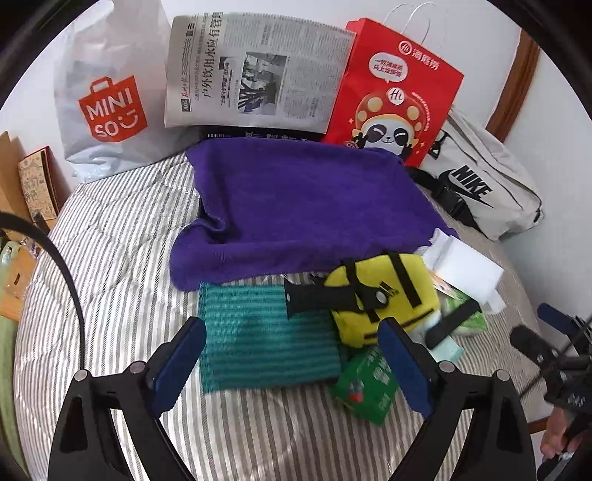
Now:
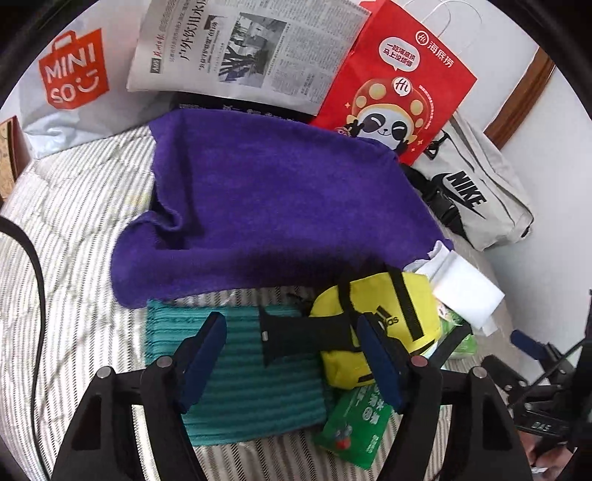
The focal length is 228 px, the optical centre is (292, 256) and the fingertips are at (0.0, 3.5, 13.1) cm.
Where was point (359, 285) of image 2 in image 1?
[363, 265]
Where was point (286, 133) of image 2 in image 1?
[301, 151]
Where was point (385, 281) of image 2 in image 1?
[385, 262]
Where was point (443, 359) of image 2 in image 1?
[448, 329]
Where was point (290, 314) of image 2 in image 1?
[308, 283]
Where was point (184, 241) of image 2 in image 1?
[225, 241]
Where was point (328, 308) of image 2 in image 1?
[338, 281]
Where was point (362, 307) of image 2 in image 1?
[366, 282]
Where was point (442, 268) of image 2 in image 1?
[443, 252]
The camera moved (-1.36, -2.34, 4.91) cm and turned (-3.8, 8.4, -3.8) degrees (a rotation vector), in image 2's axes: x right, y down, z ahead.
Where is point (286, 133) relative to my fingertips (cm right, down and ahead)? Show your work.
In image 1: (301, 151)
Lens distortion: too large to triangulate
Depth by eye ≈ 27.0 cm
Right of the camera ≈ -0.8 cm
Down from the camera ≈ -16.4 cm
From the fingertips = (right, down, depth) − fingertips = (-0.8, -16.4, 27.0) − (0.0, 3.5, 13.1) = (-0.8, -19.9, 13.9) cm
Would the fingertips close on that exact spot? no
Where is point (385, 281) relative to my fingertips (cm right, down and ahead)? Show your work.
In image 1: (385, 262)
Lens distortion: small
Corrected for the turn = (385, 262) rotated by (3.8, -8.4, 3.8) degrees = (348, 252)
Disparity in x = 348 − 385 = -37 px
Pixels from centre = 348 − 292 = 56 px
Depth = (focal length × move right − pixels from centre × move ahead) / disparity = (228 × (-1.36) − 56 × 4.91) / (-37) = (-310.08 − 274.96) / (-37) = -585.04 / (-37) = 15.8 cm
Right of the camera ≈ 6.9 cm
Down from the camera ≈ 1.8 cm
From the fingertips = (right, down, depth) − fingertips = (6.9, 1.8, 15.8) − (0.0, 3.5, 13.1) = (6.9, -1.7, 2.7) cm
Would the fingertips close on that exact spot? no
